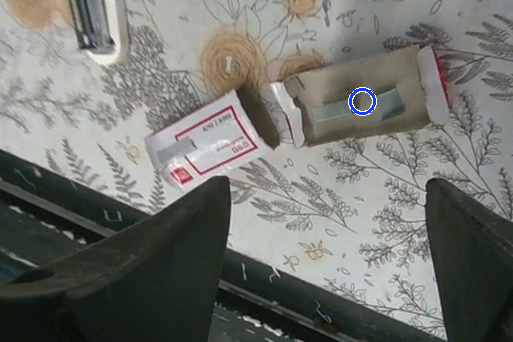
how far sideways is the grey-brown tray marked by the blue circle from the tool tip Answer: Right 1.7 cm.
